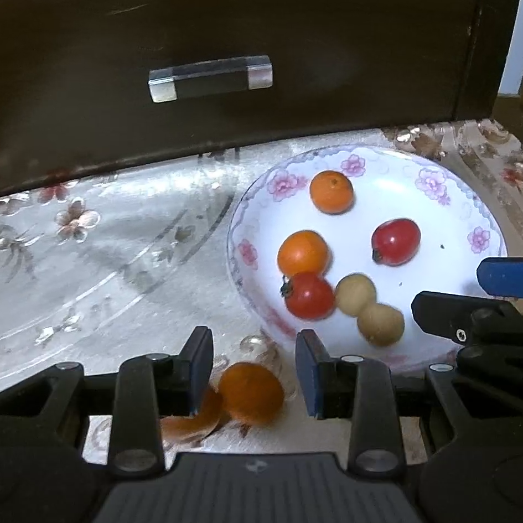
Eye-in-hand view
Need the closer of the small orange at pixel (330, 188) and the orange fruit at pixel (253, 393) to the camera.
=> the orange fruit
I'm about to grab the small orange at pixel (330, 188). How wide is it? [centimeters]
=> 3.1 cm
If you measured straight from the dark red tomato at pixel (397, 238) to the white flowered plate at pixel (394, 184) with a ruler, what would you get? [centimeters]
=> 6.7 cm
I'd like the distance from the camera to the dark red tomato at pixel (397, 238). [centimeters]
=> 24.9 cm
